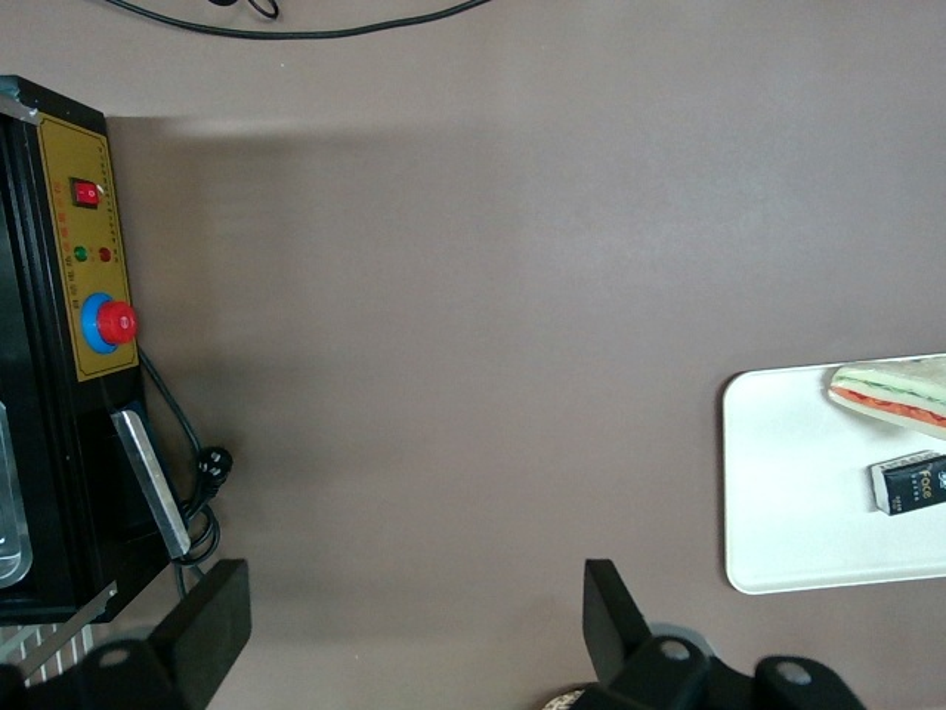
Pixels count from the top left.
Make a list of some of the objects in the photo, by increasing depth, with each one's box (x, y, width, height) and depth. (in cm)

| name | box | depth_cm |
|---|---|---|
| sandwich | [828, 356, 118, 83] | 52.2 |
| small black box | [871, 451, 75, 64] | 58.7 |
| white tray | [723, 364, 223, 231] | 61.6 |

